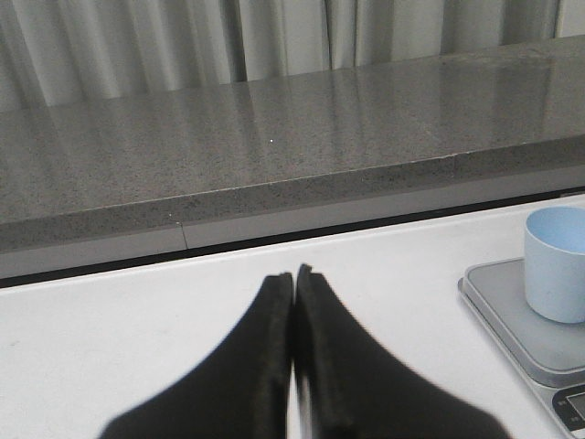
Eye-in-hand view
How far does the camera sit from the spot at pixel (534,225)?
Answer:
roughly 398 mm
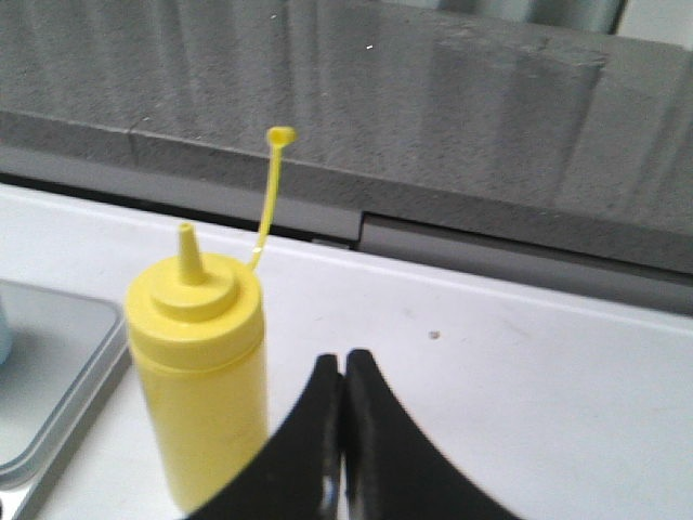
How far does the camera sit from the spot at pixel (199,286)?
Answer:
roughly 232 mm
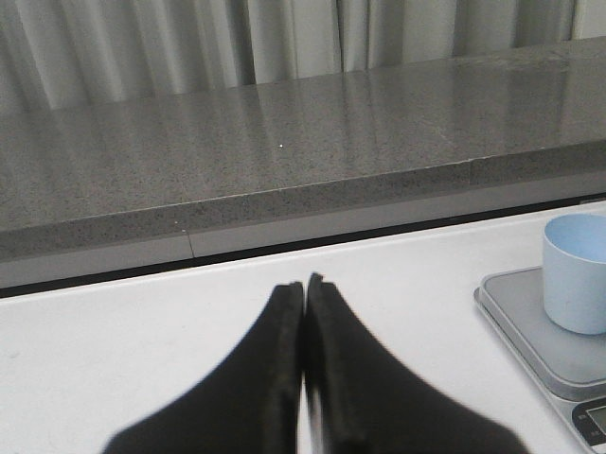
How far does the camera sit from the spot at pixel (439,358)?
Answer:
roughly 439 mm
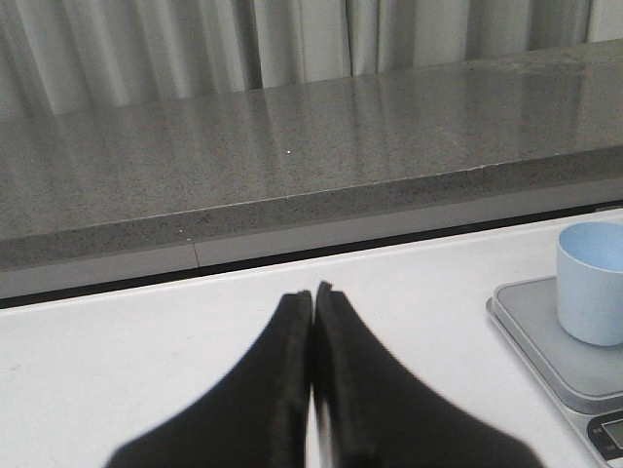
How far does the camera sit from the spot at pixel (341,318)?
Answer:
roughly 104 mm
